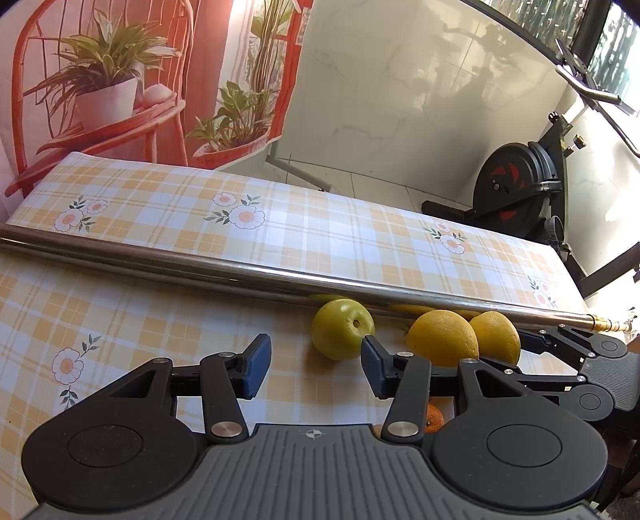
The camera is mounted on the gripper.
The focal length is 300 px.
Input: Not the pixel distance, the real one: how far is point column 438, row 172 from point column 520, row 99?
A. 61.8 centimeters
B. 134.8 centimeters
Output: A. 61.8 centimeters
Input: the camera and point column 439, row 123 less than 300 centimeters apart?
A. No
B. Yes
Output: B. Yes
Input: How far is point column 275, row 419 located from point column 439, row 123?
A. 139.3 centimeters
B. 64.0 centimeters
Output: A. 139.3 centimeters
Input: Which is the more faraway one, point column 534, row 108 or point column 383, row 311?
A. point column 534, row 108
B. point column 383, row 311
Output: A. point column 534, row 108
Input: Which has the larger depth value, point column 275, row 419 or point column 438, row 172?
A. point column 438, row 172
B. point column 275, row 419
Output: A. point column 438, row 172
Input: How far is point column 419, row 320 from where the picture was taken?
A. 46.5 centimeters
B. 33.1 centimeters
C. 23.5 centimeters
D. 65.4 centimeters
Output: C. 23.5 centimeters
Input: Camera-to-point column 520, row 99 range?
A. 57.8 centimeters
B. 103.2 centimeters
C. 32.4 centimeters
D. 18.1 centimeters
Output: B. 103.2 centimeters
